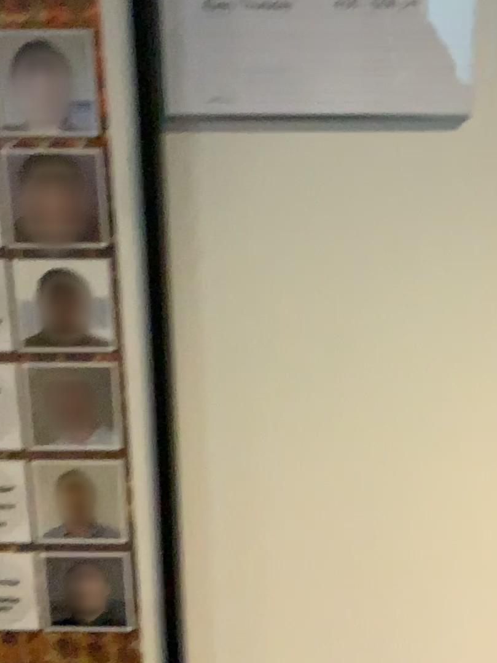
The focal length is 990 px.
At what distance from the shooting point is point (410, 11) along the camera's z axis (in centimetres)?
65

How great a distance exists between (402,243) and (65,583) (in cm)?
38

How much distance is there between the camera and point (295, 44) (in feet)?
2.17

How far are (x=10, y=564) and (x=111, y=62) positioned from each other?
41 centimetres

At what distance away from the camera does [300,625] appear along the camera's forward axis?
0.83 m

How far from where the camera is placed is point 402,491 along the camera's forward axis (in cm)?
78

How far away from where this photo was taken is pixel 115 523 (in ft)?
2.58

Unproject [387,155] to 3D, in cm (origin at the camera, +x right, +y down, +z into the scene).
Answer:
(10, -12, 69)

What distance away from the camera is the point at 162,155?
0.71 metres

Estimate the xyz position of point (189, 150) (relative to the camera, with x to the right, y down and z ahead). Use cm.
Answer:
(-4, -13, 70)

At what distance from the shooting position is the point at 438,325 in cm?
73

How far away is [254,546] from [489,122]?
38 centimetres

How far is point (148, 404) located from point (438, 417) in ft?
0.73

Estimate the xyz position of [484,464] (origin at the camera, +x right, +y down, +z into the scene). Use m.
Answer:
(0.18, 0.10, 0.77)

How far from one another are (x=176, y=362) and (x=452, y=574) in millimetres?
283

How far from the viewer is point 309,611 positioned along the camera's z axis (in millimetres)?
827

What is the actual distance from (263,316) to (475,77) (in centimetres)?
23

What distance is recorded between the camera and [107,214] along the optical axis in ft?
2.29
